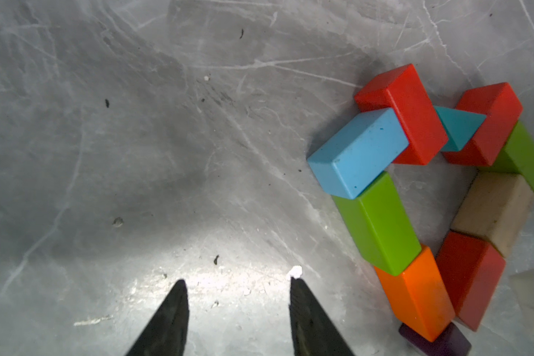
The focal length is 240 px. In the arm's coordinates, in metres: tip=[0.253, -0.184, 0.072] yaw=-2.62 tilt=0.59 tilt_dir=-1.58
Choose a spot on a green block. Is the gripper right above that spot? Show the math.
Green block: pixel (374, 215)
Spot straight below the gripper: (216, 242)
Error right in the image ≈ 0.097 m
Error up in the image ≈ 0.015 m
Image right, in the arm's axes = (cos(yaw), sin(yaw)) = (cos(-2.62), sin(-2.62)) = (-0.867, -0.498)
Image up, in the arm's axes = (-sin(yaw), cos(yaw)) = (0.498, -0.867)
Move = error right · image right + error up · image up = 0.097 · (-0.867, -0.498) + 0.015 · (0.498, -0.867) = (-0.077, -0.061) m
Target = tip + move = (0.253, -0.184) + (-0.077, -0.061) = (0.176, -0.245) m
Distance to move = √((-0.077)² + (-0.061)²) = 0.098 m
Lined up (within 0.02 m)? 0.098 ≥ 0.02, so no
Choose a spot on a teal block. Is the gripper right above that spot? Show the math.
Teal block: pixel (461, 123)
Spot straight below the gripper: (216, 242)
Error right in the image ≈ 0.174 m
Error up in the image ≈ 0.073 m
Image right, in the arm's axes = (cos(yaw), sin(yaw)) = (cos(-2.62), sin(-2.62)) = (-0.867, -0.498)
Image up, in the arm's axes = (-sin(yaw), cos(yaw)) = (0.498, -0.867)
Move = error right · image right + error up · image up = 0.174 · (-0.867, -0.498) + 0.073 · (0.498, -0.867) = (-0.115, -0.150) m
Target = tip + move = (0.253, -0.184) + (-0.115, -0.150) = (0.138, -0.334) m
Distance to move = √((-0.115)² + (-0.150)²) = 0.189 m
Lined up (within 0.02 m)? 0.189 ≥ 0.02, so no
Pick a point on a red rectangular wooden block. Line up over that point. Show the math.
Red rectangular wooden block: pixel (470, 263)
Spot straight below the gripper: (216, 242)
Error right in the image ≈ 0.200 m
Error up in the image ≈ -0.030 m
Image right, in the arm's axes = (cos(yaw), sin(yaw)) = (cos(-2.62), sin(-2.62)) = (-0.867, -0.498)
Image up, in the arm's axes = (-sin(yaw), cos(yaw)) = (0.498, -0.867)
Move = error right · image right + error up · image up = 0.200 · (-0.867, -0.498) + (-0.030) · (0.498, -0.867) = (-0.188, -0.074) m
Target = tip + move = (0.253, -0.184) + (-0.188, -0.074) = (0.065, -0.258) m
Distance to move = √((-0.188)² + (-0.074)²) = 0.202 m
Lined up before moving (within 0.02 m)? 0.202 ≥ 0.02, so no
